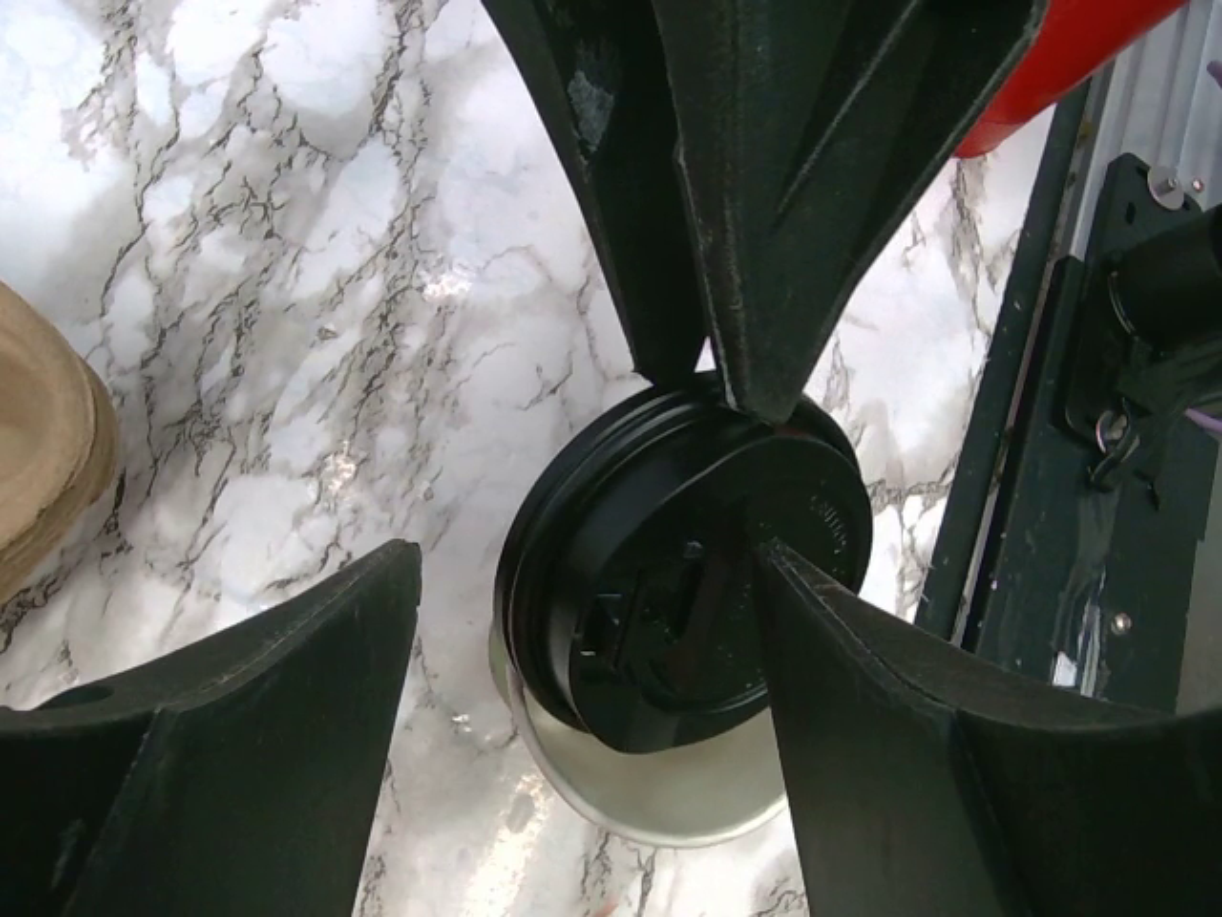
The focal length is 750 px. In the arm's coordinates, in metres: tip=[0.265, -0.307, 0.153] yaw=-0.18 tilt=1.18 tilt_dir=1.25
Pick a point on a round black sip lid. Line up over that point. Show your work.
Round black sip lid: at (625, 610)
Where the gripper would land: (584, 561)
Error right in the image ≈ 0.005 m
Error up in the image ≈ -0.010 m
Image right, in the arm's axes = (cos(yaw), sin(yaw)) = (cos(-0.18), sin(-0.18)) = (0.984, -0.179)
Image up, in the arm's axes = (-sin(yaw), cos(yaw)) = (0.179, 0.984)
Move = error right · image right + error up · image up = 0.005 · (0.984, -0.179) + (-0.010) · (0.179, 0.984) = (0.003, -0.011) m
Target = tip + move = (0.265, -0.307) + (0.003, -0.011) = (0.268, -0.318) m
Length of the move = √(0.003² + (-0.011)²) = 0.011 m
Lined up already (within 0.02 m)? 0.011 < 0.02, so yes
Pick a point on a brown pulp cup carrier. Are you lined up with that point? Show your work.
Brown pulp cup carrier: at (58, 415)
Where the gripper would land: (584, 561)
Error right in the image ≈ -0.117 m
Error up in the image ≈ 0.040 m
Image right, in the arm's axes = (cos(yaw), sin(yaw)) = (cos(-0.18), sin(-0.18)) = (0.984, -0.179)
Image up, in the arm's axes = (-sin(yaw), cos(yaw)) = (0.179, 0.984)
Move = error right · image right + error up · image up = -0.117 · (0.984, -0.179) + 0.040 · (0.179, 0.984) = (-0.108, 0.060) m
Target = tip + move = (0.265, -0.307) + (-0.108, 0.060) = (0.157, -0.247) m
Length of the move = √((-0.108)² + 0.060²) = 0.124 m
Lined up (within 0.02 m)? 0.124 ≥ 0.02, so no
